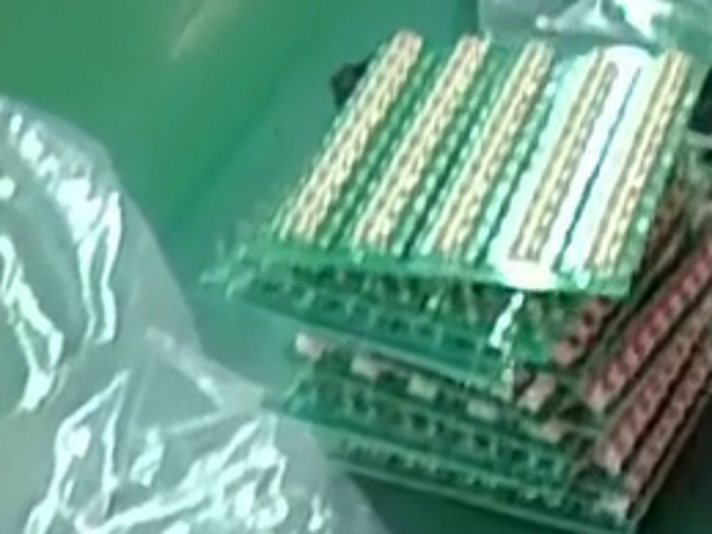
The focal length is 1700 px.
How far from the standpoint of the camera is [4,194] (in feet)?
1.594

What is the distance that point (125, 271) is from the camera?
1.731ft

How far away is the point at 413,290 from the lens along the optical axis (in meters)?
0.394

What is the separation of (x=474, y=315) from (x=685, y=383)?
0.094m

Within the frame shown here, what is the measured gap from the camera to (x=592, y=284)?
14.69 inches

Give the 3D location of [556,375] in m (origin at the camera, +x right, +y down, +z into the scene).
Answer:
(0.046, 0.025, 0.391)

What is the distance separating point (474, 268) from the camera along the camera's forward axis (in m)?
0.385

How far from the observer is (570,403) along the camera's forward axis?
15.89 inches

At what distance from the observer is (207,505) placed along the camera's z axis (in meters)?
0.463

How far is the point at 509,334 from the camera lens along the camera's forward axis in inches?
15.23

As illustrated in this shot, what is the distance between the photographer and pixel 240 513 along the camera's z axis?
47.0cm

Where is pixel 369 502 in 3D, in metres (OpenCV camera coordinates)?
(0.004, 0.061, 0.454)

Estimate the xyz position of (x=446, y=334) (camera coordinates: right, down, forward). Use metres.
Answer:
(0.021, 0.016, 0.400)
